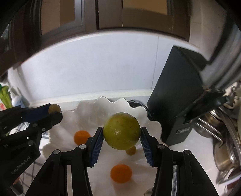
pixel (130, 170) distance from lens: 15.2 cm
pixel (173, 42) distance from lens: 20.6 cm
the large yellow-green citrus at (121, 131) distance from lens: 9.6 cm
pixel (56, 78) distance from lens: 25.1 cm
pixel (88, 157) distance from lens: 6.6 cm
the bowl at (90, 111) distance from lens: 26.5 cm
